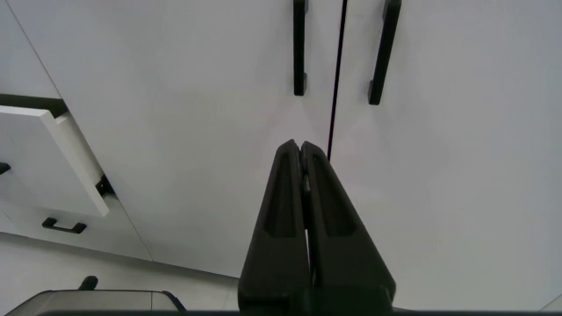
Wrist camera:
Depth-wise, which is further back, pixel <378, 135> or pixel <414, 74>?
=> pixel <378, 135>
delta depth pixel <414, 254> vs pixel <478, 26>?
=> 8.7 inches
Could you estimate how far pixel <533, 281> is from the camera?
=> 18.4 inches
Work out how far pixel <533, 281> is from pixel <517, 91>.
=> 14.4 inches
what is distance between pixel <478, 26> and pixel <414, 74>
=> 2.6 inches
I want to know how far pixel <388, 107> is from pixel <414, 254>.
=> 11.3 inches
